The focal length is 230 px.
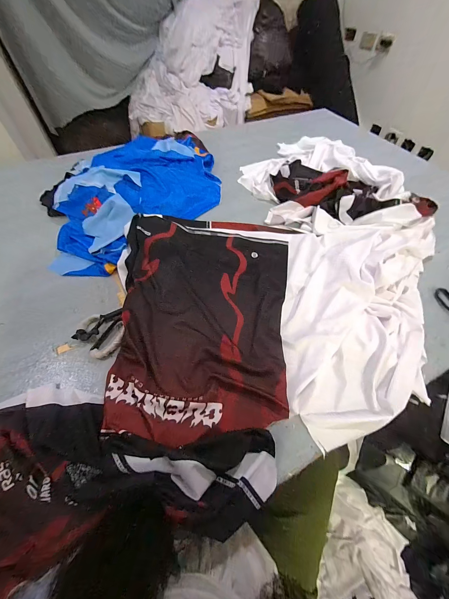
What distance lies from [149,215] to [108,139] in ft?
5.822

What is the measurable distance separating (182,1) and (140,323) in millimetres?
2127

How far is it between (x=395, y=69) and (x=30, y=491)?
2.602m

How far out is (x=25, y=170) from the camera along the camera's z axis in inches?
39.70

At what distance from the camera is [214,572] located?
348 mm

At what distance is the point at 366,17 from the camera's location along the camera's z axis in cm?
155.2

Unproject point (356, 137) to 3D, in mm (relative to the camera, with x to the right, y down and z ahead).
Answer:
(624, -767, 1099)

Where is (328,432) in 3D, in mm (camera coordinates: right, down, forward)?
(177, 226, 393)

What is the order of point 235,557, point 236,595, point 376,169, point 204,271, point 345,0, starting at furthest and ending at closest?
1. point 345,0
2. point 376,169
3. point 204,271
4. point 235,557
5. point 236,595

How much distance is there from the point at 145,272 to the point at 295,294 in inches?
14.23

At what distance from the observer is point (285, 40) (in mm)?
1550

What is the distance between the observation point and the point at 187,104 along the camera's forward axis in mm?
1558

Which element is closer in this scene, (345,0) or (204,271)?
(204,271)

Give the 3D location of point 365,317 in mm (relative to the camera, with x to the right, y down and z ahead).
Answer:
(302, 37, 494)

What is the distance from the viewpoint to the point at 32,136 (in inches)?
56.48

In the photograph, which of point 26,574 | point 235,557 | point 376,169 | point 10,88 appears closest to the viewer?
point 26,574

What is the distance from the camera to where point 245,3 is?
1456mm

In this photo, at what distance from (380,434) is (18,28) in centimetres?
264.0

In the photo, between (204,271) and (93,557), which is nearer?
(93,557)

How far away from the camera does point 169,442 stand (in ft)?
1.225

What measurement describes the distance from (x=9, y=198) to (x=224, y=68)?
1545 mm

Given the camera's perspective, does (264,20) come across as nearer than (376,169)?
No

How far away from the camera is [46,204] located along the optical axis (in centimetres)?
69.1
